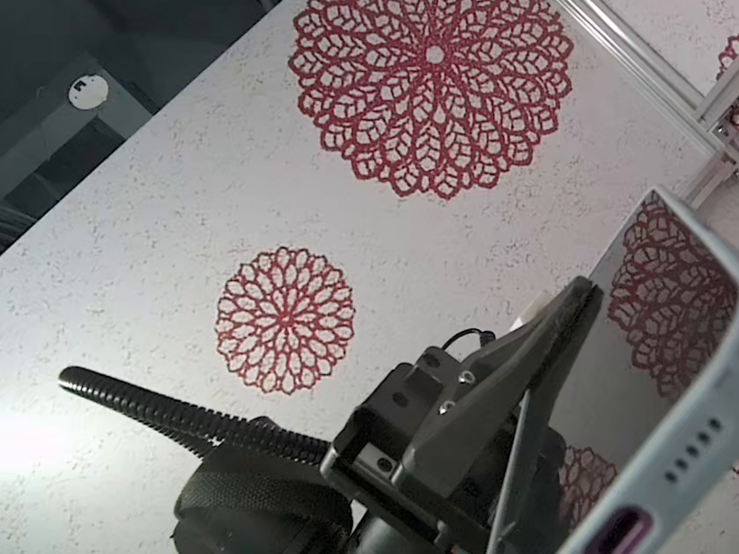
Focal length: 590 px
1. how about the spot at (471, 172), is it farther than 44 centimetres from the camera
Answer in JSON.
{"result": true}
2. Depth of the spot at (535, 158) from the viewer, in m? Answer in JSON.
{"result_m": 0.765}
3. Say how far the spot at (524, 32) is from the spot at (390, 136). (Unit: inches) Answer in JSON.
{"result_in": 9.2}
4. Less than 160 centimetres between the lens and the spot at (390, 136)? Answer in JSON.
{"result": true}
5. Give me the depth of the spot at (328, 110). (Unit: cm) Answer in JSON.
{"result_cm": 82.4}
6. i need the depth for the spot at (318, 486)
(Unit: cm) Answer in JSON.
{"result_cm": 28.1}
